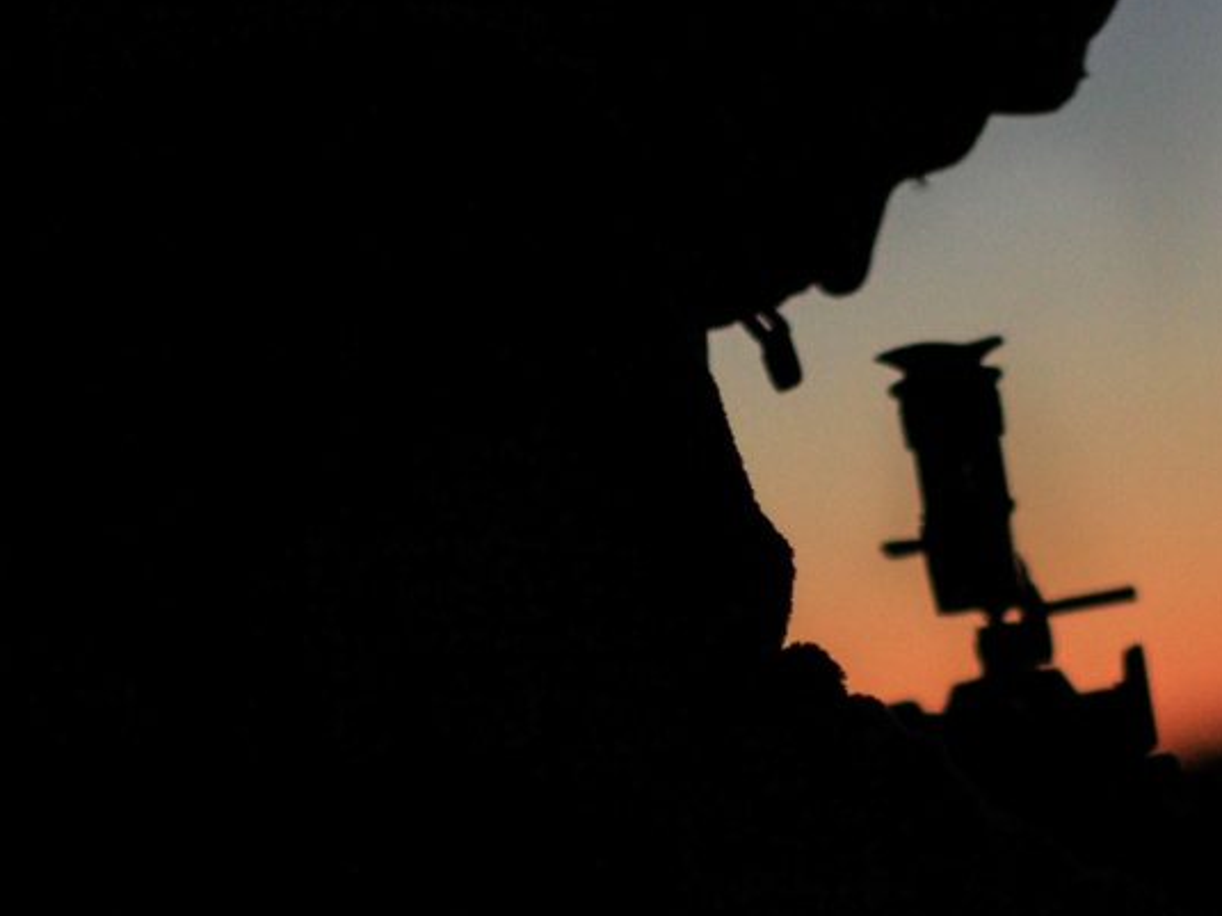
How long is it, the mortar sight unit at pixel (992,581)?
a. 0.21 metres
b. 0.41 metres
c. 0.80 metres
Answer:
a. 0.21 metres
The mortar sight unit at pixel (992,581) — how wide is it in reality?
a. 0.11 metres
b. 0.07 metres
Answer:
a. 0.11 metres
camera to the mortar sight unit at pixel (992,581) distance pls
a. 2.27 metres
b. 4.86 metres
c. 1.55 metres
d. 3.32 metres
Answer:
c. 1.55 metres
